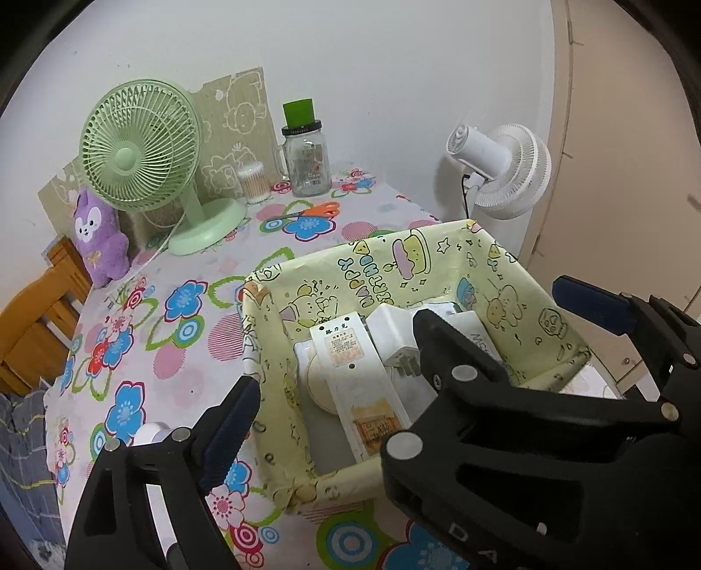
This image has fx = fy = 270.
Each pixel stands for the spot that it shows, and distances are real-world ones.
Checking: how far is pixel x=532, y=229 from pixel x=416, y=107? Tell me briefly. Answer: Straight line: 86.1 cm.
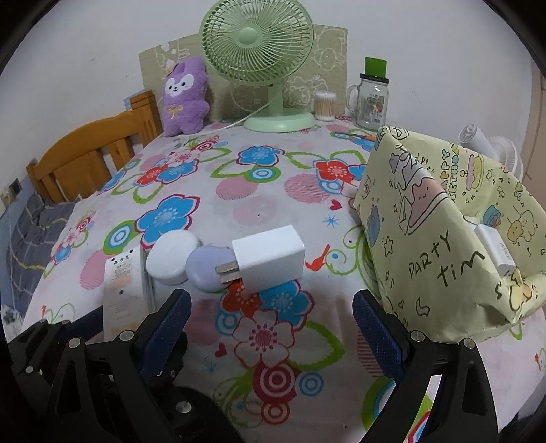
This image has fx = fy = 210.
Checking: how far is pixel x=305, y=277 from pixel x=293, y=242? Tell me briefly. Answer: Straight line: 3.8 cm.
